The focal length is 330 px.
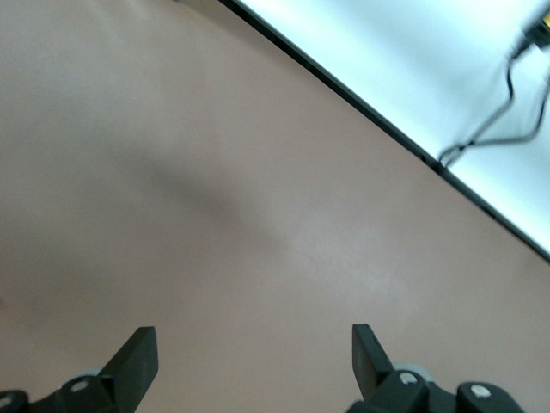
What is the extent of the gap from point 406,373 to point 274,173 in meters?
0.392

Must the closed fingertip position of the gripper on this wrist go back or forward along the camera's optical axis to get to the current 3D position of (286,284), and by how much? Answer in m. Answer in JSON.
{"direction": "forward", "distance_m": 0.317}

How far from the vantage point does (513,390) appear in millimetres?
493

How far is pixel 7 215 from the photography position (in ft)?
1.525

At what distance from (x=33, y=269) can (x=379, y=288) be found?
19.54 inches

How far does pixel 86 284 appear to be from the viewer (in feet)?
1.536

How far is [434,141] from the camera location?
0.492 m

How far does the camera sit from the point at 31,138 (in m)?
0.467

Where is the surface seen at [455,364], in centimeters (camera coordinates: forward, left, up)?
(49.0, -26.5, -23.3)

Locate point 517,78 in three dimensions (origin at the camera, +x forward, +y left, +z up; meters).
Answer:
(0.469, -0.343, 0.184)

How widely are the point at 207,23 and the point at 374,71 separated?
0.252m

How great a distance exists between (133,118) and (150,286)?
0.790 feet

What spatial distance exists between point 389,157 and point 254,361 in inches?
14.00

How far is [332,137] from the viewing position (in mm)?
485

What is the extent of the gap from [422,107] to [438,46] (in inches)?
3.37

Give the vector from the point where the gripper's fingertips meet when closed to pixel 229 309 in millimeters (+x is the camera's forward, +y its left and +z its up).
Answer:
(313, 57, -86)

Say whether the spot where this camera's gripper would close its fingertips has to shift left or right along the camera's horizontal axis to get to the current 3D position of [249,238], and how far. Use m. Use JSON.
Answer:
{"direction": "left", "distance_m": 0.028}

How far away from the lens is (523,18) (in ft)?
1.459

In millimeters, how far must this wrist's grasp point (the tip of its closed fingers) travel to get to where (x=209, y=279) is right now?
326

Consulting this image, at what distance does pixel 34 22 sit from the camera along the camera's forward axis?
1.538 feet

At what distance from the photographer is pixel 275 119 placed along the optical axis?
1.581 ft

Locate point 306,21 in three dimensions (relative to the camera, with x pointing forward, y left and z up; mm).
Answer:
(474, -42, 267)
